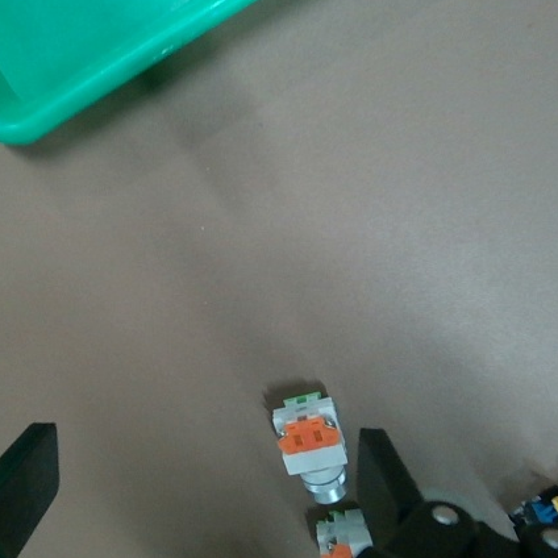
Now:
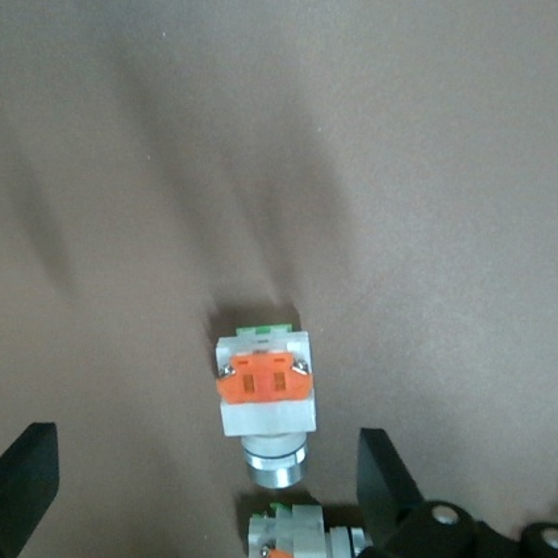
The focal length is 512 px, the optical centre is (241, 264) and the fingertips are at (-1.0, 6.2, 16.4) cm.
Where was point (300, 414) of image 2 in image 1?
[336, 454]
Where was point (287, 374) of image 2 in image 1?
[322, 430]
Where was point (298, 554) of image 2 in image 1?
[352, 545]
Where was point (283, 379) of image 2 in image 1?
[320, 434]
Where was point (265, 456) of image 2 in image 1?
[318, 483]
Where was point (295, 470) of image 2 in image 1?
[340, 489]
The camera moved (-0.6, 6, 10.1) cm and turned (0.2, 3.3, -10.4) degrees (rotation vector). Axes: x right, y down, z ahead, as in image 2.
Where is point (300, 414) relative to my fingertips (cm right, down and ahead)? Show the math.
In image 1: (336, 454)
Lens distortion: small
Corrected for the turn = (336, 454) rotated by (-0.2, -3.3, 10.4) degrees = (270, 466)
Parallax in y = 466 − 414 = 52 px
Pixels from centre = 466 − 264 = 202 px
Depth = (focal length × move down − pixels from centre × move ahead) ÷ parallax = (512 × 6 − 202 × 10.1) ÷ 52 = (3072 − 2040.2) ÷ 52 = 1031.8 ÷ 52 = 19.8 cm
Right of the camera = (x − centre x) × depth ÷ focal length = (300 − 241) × 19.8 ÷ 512 = 2.3 cm
Down from the camera = (y − centre y) × depth ÷ focal length = (414 − 264) × 19.8 ÷ 512 = 5.8 cm
From the fingertips = (right, down, depth) − fingertips = (2.3, 5.8, 19.8) − (-1.0, 6.2, 16.4) = (3.3, -0.4, 3.4) cm
Between the fingers? no
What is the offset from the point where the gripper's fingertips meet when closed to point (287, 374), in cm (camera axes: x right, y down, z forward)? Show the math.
In image 1: (322, 430)
Lens distortion: small
Corrected for the turn = (322, 430) rotated by (-0.2, -3.3, 10.4) degrees = (261, 440)
Parallax in y = 440 − 374 = 66 px
Pixels from centre = 440 − 264 = 176 px
Depth = (focal length × move down − pixels from centre × move ahead) ÷ parallax = (512 × 6 − 176 × 10.1) ÷ 66 = (3072 − 1777.6) ÷ 66 = 1294.4 ÷ 66 = 19.6 cm
Right of the camera = (x − centre x) × depth ÷ focal length = (287 − 241) × 19.6 ÷ 512 = 1.8 cm
Down from the camera = (y − centre y) × depth ÷ focal length = (374 − 264) × 19.6 ÷ 512 = 4.2 cm
From the fingertips = (right, down, depth) − fingertips = (1.8, 4.2, 19.6) − (-1.0, 6.2, 16.4) = (2.8, -2.0, 3.2) cm
Between the fingers? no
